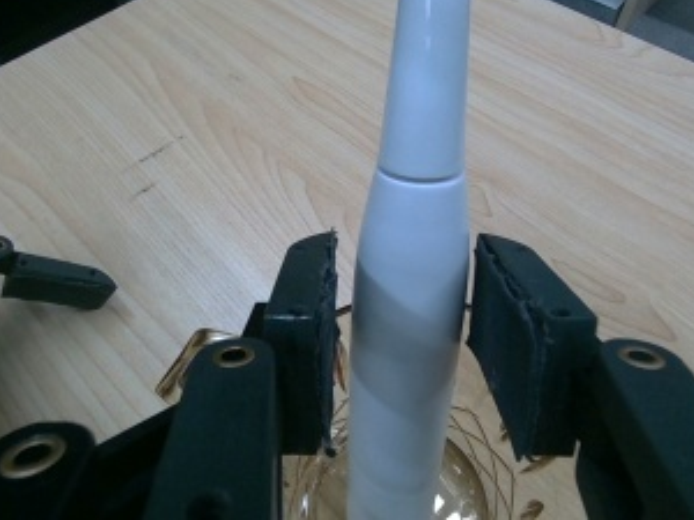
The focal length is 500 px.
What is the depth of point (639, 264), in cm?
24.0
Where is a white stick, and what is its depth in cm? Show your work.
Location: (412, 260)
Edge pixels: (361, 237), (469, 248)
Span in pixels = √((469 - 361)² + (248 - 237)²) = 109 px
True span ≈ 1.9 cm
Distance = focal length · true span / span in pixels = 500 · 1.9 / 109 = 8.7 cm
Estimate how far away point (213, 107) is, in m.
0.31
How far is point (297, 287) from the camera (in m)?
0.08
